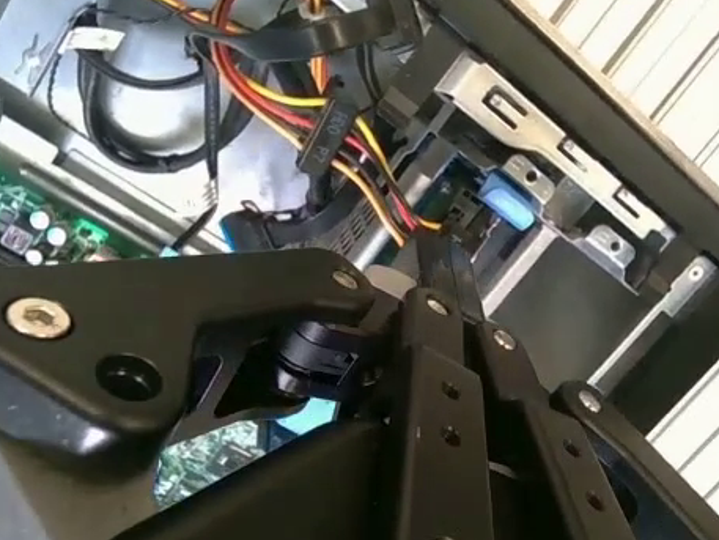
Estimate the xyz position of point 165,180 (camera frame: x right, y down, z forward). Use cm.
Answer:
(-9.7, -4.5, 32.4)

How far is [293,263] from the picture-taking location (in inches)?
4.33

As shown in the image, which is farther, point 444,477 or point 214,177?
point 214,177

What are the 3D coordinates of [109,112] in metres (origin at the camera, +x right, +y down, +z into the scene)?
(-0.119, -0.075, 0.310)

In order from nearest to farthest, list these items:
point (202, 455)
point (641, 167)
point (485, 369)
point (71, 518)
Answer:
point (71, 518)
point (485, 369)
point (641, 167)
point (202, 455)

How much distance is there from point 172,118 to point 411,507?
0.931 ft

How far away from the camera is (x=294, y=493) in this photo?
0.235 ft

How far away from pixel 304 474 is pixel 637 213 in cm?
13.4

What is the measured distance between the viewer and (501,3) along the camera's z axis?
14.4 centimetres

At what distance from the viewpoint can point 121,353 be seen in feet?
0.24

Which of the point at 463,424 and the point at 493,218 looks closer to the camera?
the point at 463,424

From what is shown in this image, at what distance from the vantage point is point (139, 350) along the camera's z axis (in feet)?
0.25

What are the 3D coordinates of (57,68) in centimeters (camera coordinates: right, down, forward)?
(-13.7, -9.2, 29.6)

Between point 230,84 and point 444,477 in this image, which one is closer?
point 444,477

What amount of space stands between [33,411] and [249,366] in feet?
0.15

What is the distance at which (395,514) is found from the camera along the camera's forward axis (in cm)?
6.6

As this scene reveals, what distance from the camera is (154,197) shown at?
12.87 inches

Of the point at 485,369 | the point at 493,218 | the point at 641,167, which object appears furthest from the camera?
the point at 493,218

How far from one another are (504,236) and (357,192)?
63 mm

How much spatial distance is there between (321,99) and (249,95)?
2.0 cm

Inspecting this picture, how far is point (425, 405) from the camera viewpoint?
0.278ft

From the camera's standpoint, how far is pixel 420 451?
7.5 centimetres

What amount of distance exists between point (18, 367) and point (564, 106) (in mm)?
134
